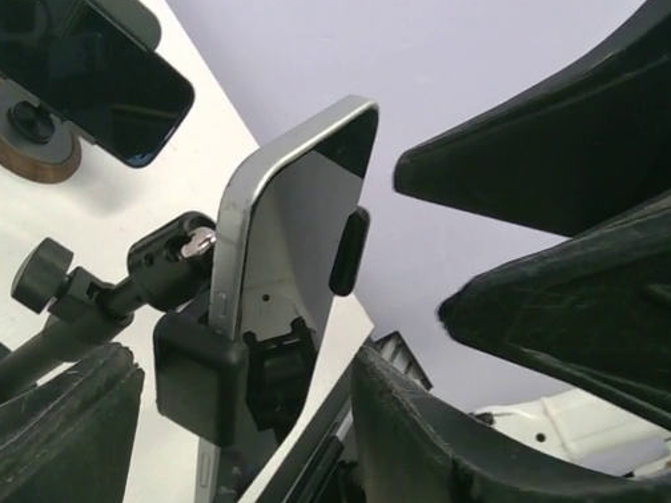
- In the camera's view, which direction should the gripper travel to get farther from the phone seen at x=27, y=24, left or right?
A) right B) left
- A
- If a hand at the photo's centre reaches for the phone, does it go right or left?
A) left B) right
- A
